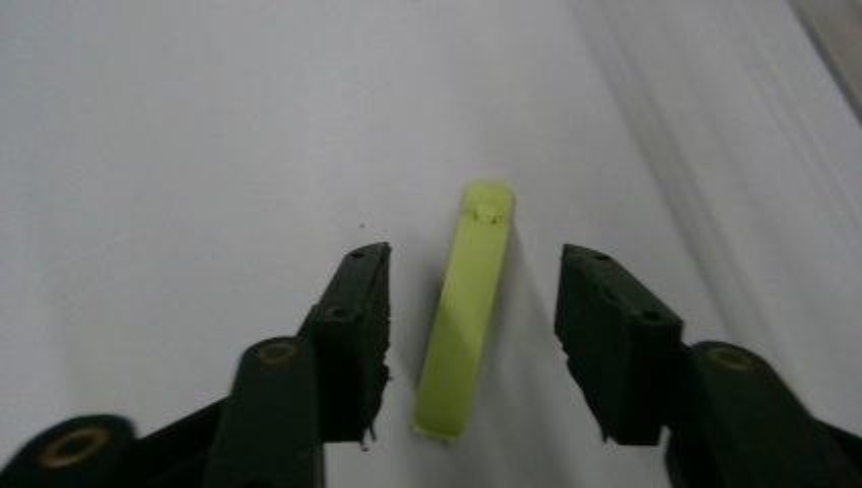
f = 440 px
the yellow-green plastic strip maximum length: 0.069 m
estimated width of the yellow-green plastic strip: 0.013 m
